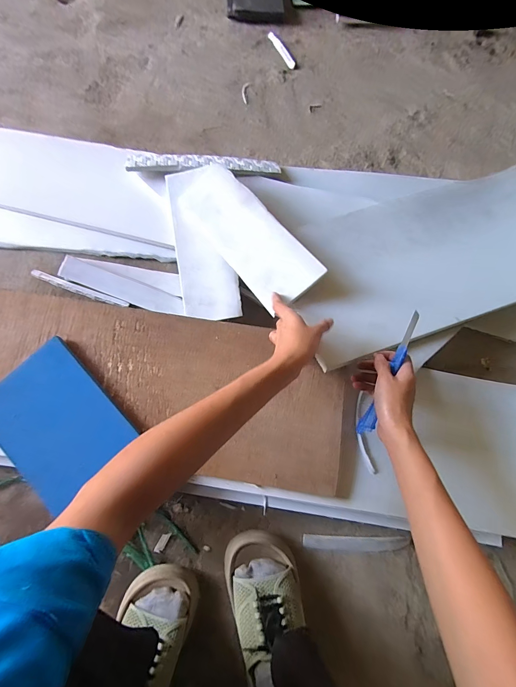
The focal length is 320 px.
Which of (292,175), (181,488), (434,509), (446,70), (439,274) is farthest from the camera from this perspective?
(446,70)

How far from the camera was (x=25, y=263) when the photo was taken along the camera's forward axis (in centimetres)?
60.3

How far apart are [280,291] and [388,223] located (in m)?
0.25

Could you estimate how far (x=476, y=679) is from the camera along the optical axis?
230 millimetres

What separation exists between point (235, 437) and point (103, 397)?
0.20 meters

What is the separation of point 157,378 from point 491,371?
0.58 m

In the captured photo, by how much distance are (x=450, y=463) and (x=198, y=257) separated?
51.8cm

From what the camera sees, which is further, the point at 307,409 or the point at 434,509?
the point at 307,409

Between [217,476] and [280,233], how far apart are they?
1.242 ft

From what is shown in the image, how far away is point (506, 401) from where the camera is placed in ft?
1.59

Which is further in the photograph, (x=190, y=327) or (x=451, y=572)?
(x=190, y=327)

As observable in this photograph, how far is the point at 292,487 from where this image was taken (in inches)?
17.40

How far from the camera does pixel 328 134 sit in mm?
681

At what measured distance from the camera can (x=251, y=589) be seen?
0.44 meters

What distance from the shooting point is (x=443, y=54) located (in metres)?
0.73

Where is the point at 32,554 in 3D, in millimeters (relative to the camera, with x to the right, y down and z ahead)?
(-133, 125, 188)

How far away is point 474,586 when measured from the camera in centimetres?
25.8

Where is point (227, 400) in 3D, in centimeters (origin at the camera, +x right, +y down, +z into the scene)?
(-3.0, 5.5, 30.8)

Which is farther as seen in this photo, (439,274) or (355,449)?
(439,274)

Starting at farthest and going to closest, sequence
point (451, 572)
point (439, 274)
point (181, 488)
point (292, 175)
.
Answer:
point (292, 175)
point (439, 274)
point (181, 488)
point (451, 572)

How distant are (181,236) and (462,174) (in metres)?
0.59

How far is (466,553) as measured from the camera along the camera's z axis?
27.4cm

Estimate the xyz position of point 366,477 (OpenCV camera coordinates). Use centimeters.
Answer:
(15.6, 19.3, 45.9)
